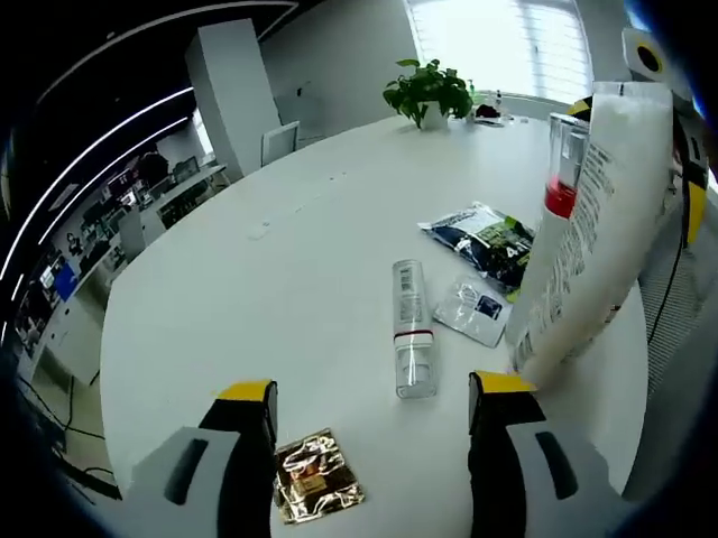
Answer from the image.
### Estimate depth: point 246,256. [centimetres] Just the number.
35

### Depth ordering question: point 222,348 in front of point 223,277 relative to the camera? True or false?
True.

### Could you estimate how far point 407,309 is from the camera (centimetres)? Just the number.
18

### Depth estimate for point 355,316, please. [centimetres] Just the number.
22

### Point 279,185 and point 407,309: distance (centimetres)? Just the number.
55

